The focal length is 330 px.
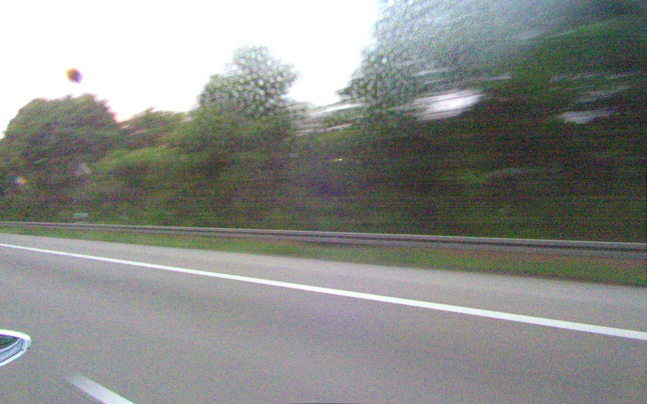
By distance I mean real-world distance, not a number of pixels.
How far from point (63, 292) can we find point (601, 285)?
33.8 ft

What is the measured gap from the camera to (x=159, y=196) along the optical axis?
20003 millimetres

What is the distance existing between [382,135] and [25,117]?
3770 cm

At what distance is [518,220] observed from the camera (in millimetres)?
10824

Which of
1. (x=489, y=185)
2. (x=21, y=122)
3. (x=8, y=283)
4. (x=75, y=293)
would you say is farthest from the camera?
(x=21, y=122)

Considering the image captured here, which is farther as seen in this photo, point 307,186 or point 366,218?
point 307,186

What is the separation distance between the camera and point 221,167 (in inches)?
755

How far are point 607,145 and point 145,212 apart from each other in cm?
2492

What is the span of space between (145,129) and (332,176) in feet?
84.1

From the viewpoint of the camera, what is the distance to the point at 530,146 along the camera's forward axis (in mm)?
11563

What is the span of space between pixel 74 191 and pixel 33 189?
803 centimetres

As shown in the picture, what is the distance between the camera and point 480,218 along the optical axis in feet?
37.3

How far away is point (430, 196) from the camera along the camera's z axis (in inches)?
579

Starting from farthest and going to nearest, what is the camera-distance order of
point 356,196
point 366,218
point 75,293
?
point 356,196, point 366,218, point 75,293

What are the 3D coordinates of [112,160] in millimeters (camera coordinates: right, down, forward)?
(-15975, -3486, 25029)

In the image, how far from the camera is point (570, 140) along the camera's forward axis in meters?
12.9

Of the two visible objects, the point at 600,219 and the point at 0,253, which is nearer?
the point at 600,219

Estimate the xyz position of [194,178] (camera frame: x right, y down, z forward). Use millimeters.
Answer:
(-7684, -1690, 19730)

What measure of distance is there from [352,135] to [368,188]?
2.53m

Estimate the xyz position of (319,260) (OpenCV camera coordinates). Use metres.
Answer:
(-0.14, 1.46, 9.70)

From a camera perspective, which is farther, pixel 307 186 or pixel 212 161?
pixel 212 161

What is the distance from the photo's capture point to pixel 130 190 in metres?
23.4

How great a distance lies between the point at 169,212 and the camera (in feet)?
67.5
